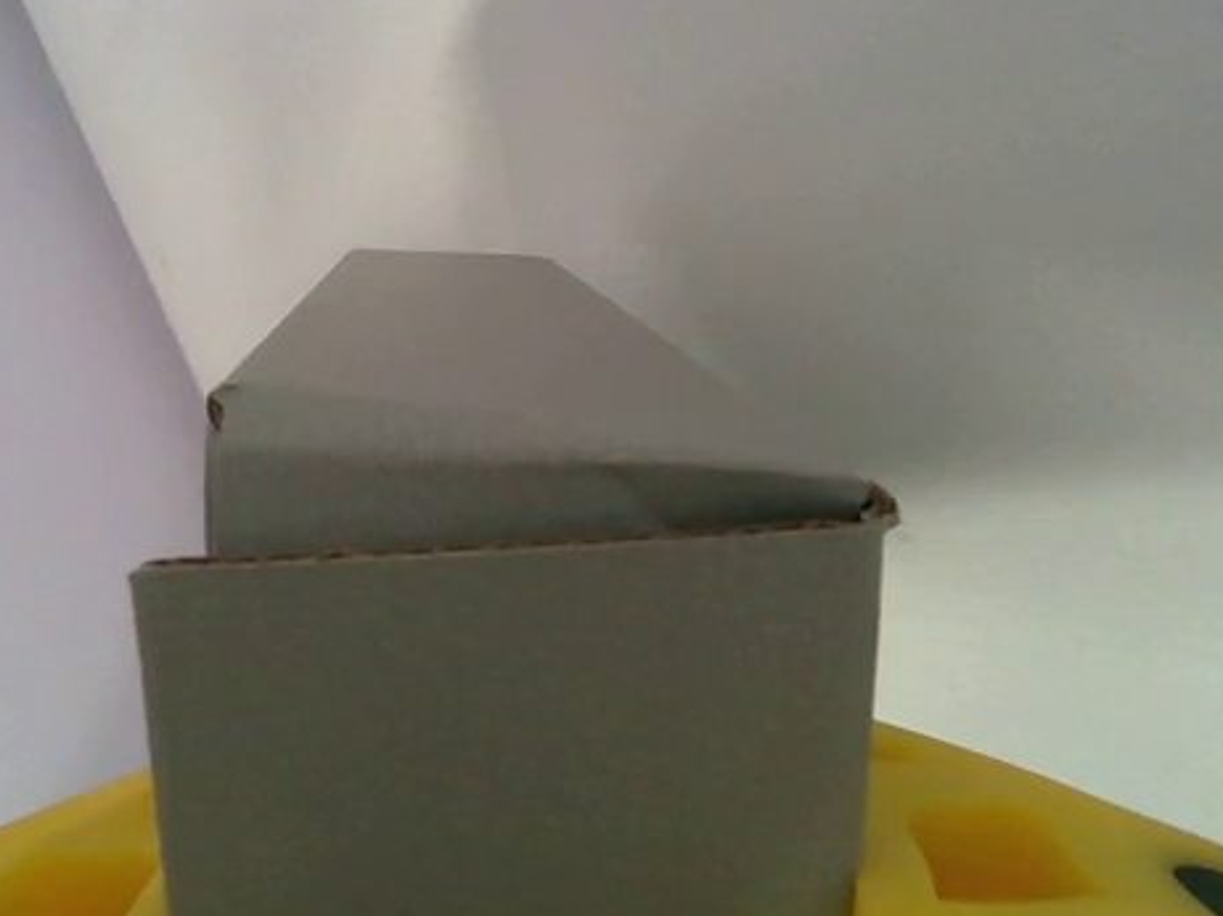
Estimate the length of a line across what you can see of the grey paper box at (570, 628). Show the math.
True size ≈ 4.1 cm
Opposite edges: (138, 628), (874, 628)
Size in the image = 874 - 138 = 736 px
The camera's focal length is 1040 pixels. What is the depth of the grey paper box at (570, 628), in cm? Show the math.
Depth = focal length * true size / size in the image = 1040 * 4.1 / 736 = 5.8 cm
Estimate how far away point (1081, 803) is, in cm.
7.0
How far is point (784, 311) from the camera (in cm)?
16.9
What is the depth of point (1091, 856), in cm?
6.3
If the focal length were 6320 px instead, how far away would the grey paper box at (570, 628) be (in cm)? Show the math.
Depth = focal length * true size / size in the image = 6320 * 4.1 / 736 = 35.2 cm
